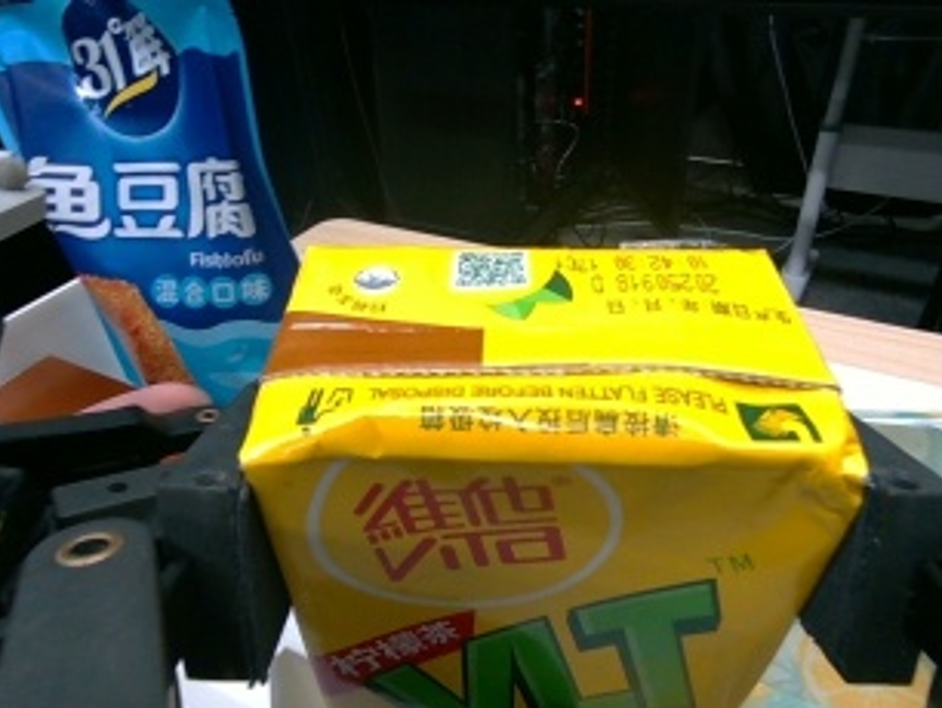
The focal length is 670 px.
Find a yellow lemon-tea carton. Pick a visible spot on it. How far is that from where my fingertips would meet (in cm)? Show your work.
Where the fingertips would meet: at (519, 407), depth ≈ 11.2 cm
Yellow lemon-tea carton: at (540, 463), depth ≈ 6.6 cm
Forward = object depth − fingertip depth = 6.6 − 11.2 = -4.6 cm
Right of the fingertips ≈ -0.2 cm
Down from the fingertips ≈ 0.3 cm
Distance = √(forward² + right² + down²) = √((-4.6)² + (-0.2)² + 0.3²) = 4.6 cm
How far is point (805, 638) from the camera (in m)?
0.260
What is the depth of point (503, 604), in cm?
7.9
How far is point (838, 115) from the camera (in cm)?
141.2
